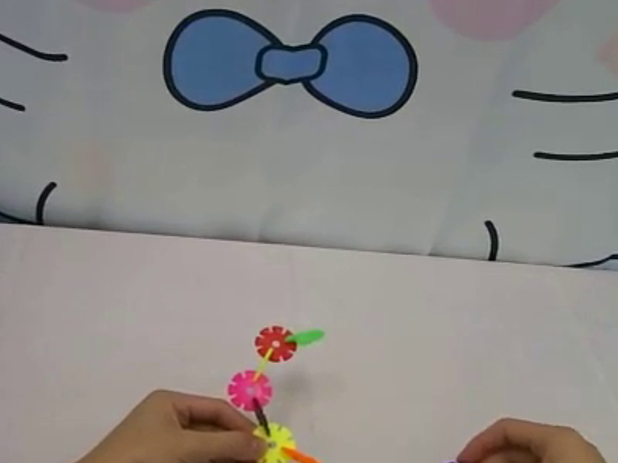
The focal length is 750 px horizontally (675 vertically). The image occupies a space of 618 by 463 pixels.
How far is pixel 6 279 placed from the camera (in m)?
0.667

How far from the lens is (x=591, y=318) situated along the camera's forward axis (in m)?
0.735

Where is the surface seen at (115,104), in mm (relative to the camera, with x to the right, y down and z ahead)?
(-172, -124, 648)

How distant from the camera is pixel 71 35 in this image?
60.3 centimetres

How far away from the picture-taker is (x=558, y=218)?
0.754 meters

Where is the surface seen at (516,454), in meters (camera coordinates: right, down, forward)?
(0.147, 0.176, 0.557)

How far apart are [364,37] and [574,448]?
381 mm

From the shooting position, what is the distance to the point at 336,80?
2.143 ft

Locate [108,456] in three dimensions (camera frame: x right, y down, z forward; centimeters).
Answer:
(-12.9, 15.9, 47.9)

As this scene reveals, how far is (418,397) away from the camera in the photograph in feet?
2.072

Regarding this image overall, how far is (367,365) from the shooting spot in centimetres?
65.2

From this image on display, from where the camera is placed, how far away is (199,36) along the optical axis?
23.97 inches

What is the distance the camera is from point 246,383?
557 mm

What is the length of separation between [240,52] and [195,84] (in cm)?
5.0

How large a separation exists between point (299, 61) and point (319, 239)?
0.702 ft
